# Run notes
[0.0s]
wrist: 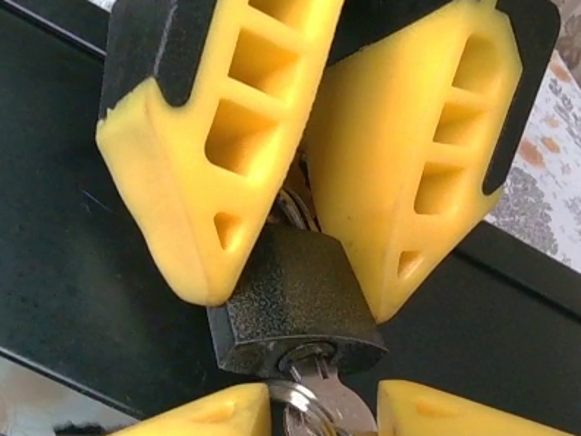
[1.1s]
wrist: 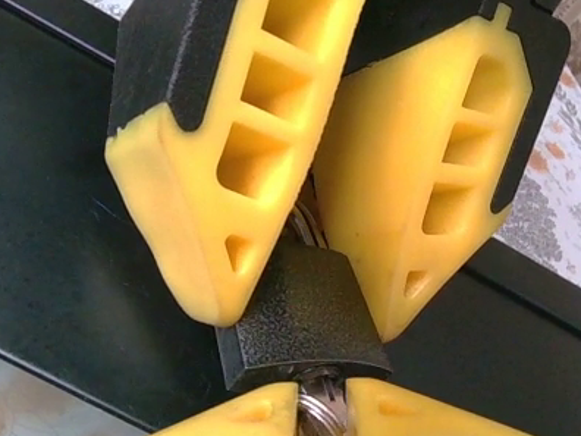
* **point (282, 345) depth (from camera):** 94 mm
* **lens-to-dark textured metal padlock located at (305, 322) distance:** 98 mm
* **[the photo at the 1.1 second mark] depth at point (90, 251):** 123 mm
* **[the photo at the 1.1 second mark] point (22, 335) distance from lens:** 108 mm
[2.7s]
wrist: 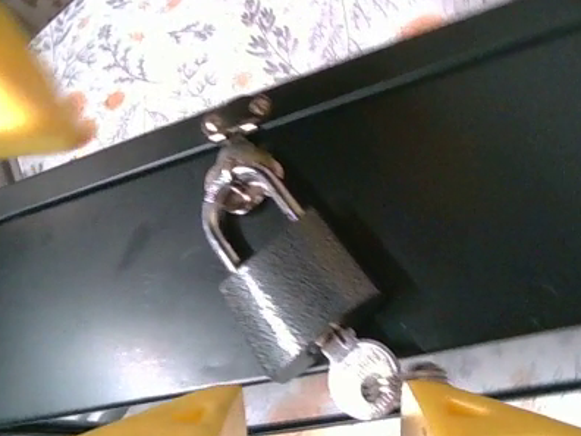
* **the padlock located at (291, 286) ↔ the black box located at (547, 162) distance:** 65 mm
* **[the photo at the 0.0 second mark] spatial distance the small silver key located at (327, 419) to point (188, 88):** 56 mm
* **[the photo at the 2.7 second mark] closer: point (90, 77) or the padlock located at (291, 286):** the padlock located at (291, 286)
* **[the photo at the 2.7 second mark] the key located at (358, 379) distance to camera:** 124 mm
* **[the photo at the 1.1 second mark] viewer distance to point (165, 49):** 83 mm
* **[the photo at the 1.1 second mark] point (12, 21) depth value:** 132 mm
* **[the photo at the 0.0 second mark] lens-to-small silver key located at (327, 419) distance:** 93 mm
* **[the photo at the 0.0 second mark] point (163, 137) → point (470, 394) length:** 103 mm
